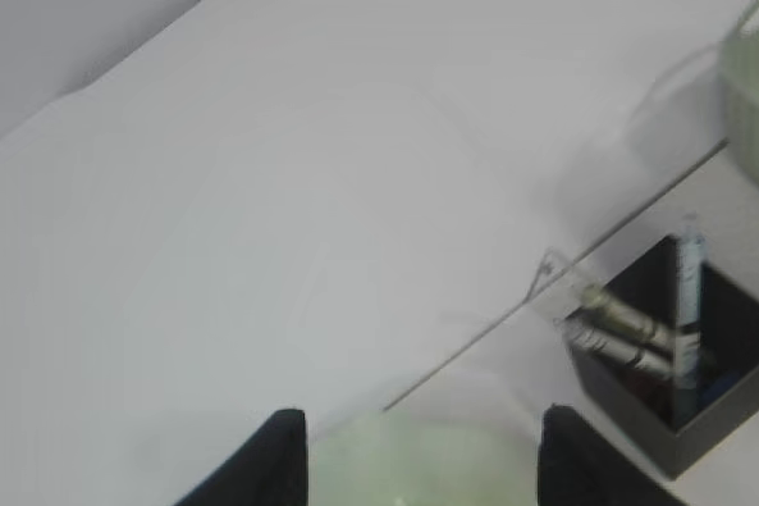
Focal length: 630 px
the pen holder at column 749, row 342 distance from lens ... 300 millimeters.
side offset from the jaws to the pen holder ... Right: 157 millimeters.
